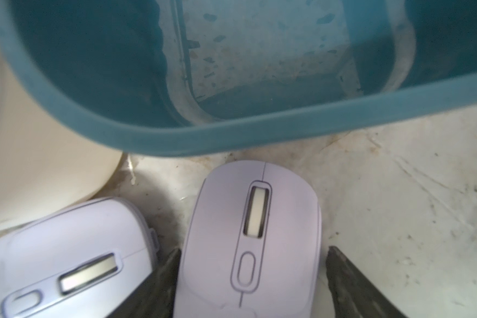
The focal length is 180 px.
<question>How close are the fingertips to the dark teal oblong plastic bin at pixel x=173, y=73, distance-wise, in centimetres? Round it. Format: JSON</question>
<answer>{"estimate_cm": 11}</answer>
